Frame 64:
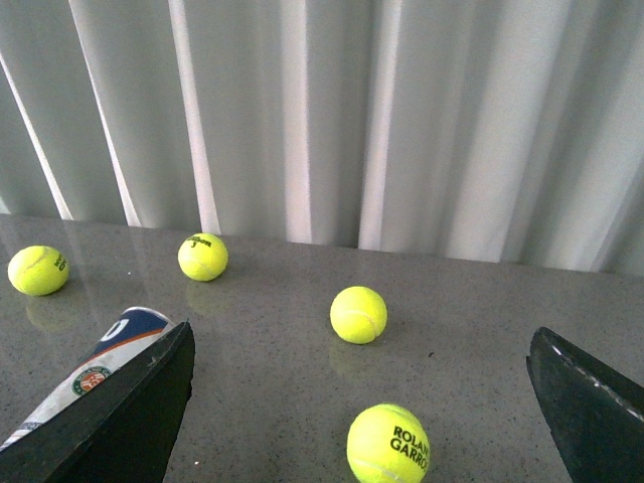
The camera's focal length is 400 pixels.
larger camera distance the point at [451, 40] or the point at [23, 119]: the point at [23, 119]
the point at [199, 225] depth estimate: 29.6 inches
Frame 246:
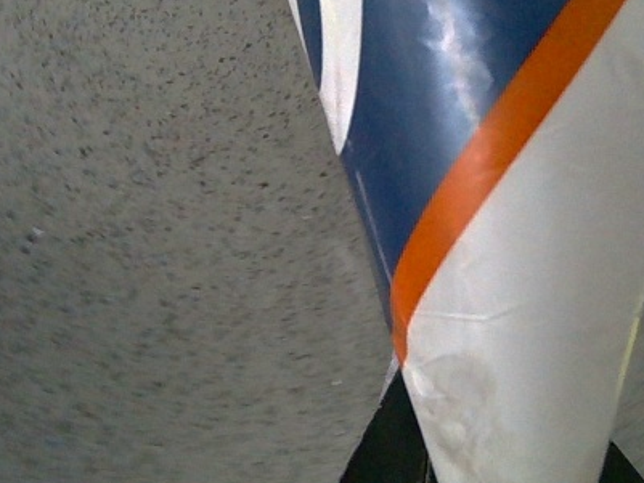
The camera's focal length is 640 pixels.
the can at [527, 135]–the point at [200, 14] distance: 10.6 inches
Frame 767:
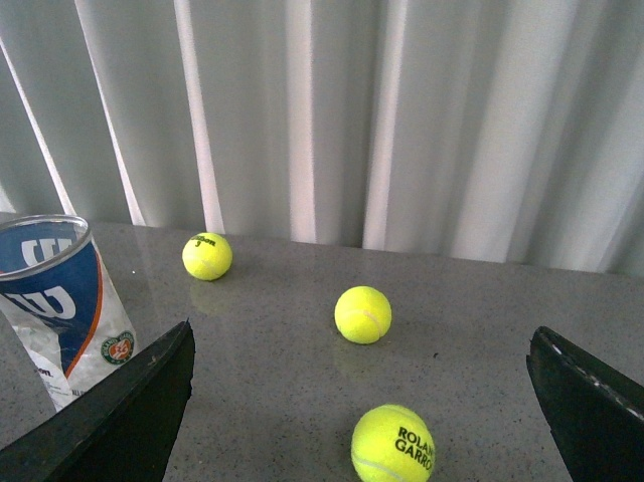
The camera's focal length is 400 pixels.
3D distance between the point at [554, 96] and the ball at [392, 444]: 19.9 inches
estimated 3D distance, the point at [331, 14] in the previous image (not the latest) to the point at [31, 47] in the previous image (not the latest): 10.6 inches
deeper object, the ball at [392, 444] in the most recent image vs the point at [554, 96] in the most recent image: the point at [554, 96] in the most recent image
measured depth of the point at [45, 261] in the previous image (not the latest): 10.8 inches
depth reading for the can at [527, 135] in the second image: 2.2 inches
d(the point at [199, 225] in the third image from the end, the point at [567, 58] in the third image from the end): 24.9 inches
